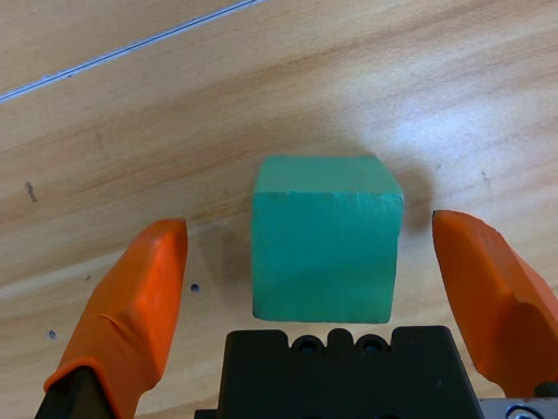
What's the distance between the surface at (360, 62) and the green cube at (326, 235) in cm?
=> Approx. 6.0cm.
Compute the depth difference, the surface at (204, 254) minus the surface at (495, 352). (Unit: cm)
=> Approx. 6.3cm.
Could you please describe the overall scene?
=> A green cube sits on a light wooden surface with a few small dark marks and a thin blue line near the upper left. Two orange gripper fingers extend into view on either side of the cube, and a black part of the gripper is visible at the bottom.
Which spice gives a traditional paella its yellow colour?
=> Saffron
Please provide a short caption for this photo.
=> A green cube rests on a wooden surface between two orange gripper fingers.
Is the green cube at (326, 235) less than 6.2cm out from the lens?
=> No.
For the surface at (513, 416) and the surface at (135, 143), which is farther from the camera?
=> The surface at (135, 143).
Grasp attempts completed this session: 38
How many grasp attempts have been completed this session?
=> A total of 38 grasp attempts have been completed this session.
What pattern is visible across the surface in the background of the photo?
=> Streaked wood grain
